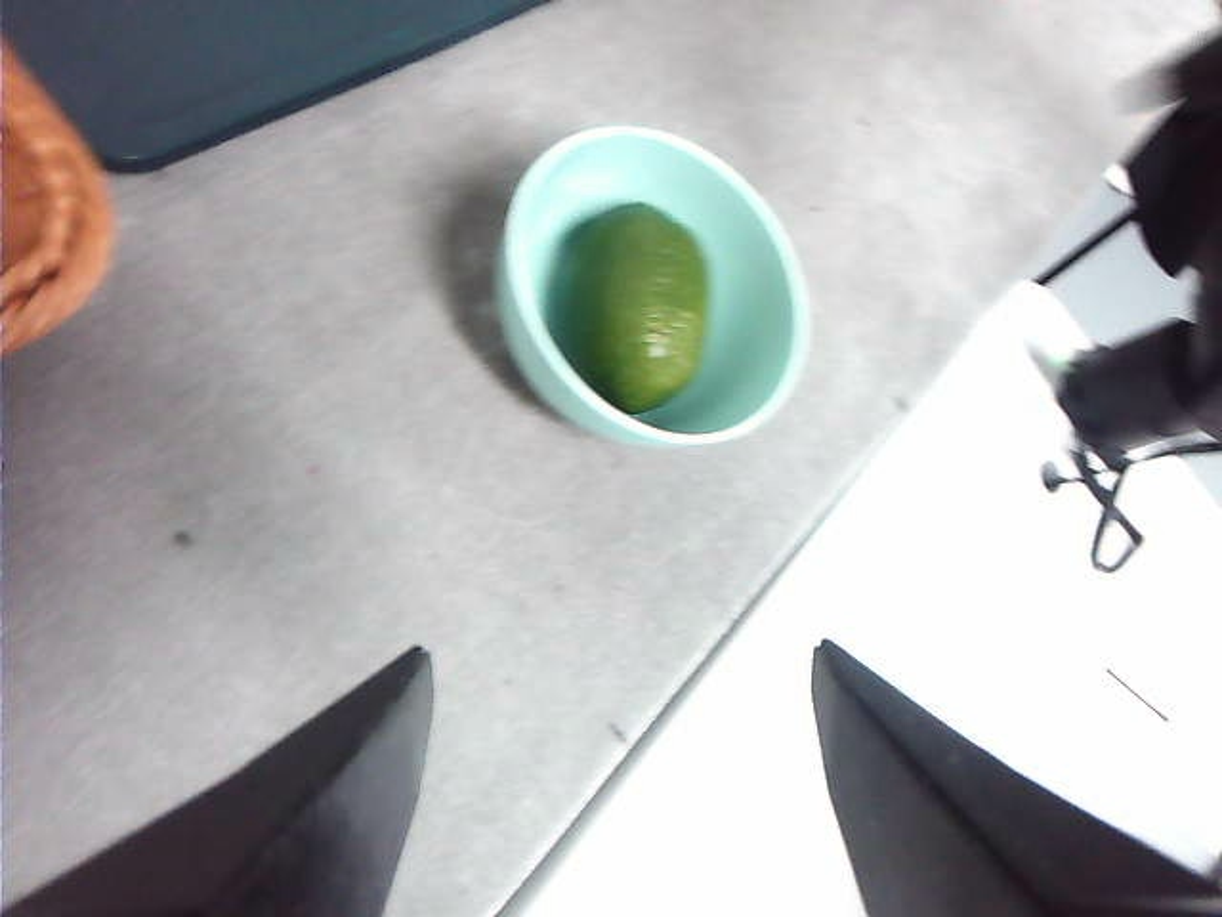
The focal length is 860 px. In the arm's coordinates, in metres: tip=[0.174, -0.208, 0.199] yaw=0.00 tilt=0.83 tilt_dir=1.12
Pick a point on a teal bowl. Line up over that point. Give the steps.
Teal bowl: pixel (600, 170)
Going straight down, the gripper lands at: (384, 743)
Offset right in the picture ≈ 0.053 m
Offset up in the picture ≈ 0.208 m
Picture right, in the arm's axes = (cos(yaw), sin(yaw)) = (cos(0.00), sin(0.00)) = (1.000, 0.000)
Picture up, in the arm's axes = (-sin(yaw), cos(yaw)) = (0.000, 1.000)
Move = offset right × picture right + offset up × picture up = 0.053 × (1.000, 0.000) + 0.208 × (0.000, 1.000) = (0.053, 0.208) m
Goal = tip + move = (0.174, -0.208) + (0.053, 0.208) = (0.227, 0.000) m
Distance to move = √(0.053² + 0.208²) = 0.215 m
Lined up already (within 0.02 m)? 0.215 ≥ 0.02, so no
